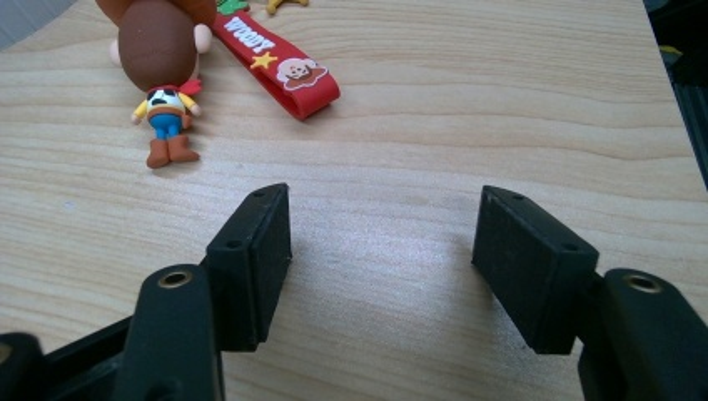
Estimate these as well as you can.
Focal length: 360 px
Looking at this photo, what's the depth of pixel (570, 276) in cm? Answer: 6.5 centimeters.
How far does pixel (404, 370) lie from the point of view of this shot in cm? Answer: 9.4 centimeters.
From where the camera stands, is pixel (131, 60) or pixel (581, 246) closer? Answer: Pixel (581, 246).
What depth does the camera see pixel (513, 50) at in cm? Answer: 15.4 centimeters.
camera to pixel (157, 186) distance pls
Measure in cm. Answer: 12.0 centimeters.
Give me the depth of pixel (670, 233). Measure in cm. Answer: 11.3 centimeters.
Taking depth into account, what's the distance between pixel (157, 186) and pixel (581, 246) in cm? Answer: 12.0 centimeters.
